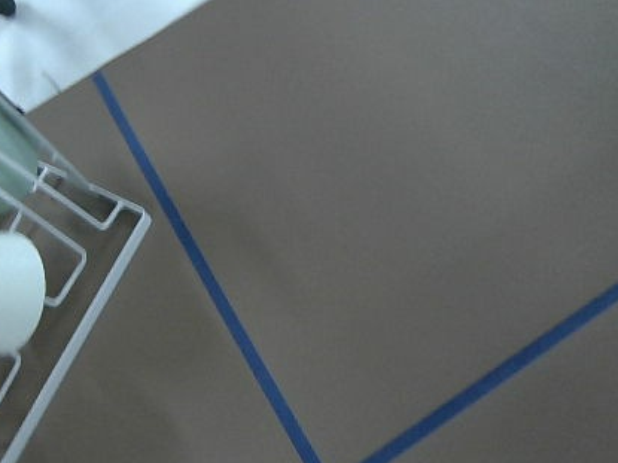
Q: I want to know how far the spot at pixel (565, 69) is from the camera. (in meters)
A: ~0.548m
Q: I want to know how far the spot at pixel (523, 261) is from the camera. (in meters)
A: ~0.493m
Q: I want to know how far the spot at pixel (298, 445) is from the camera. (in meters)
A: ~0.471m
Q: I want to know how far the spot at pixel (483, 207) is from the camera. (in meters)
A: ~0.513m
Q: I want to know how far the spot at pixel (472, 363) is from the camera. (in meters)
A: ~0.472m
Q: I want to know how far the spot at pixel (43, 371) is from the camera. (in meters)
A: ~0.519m
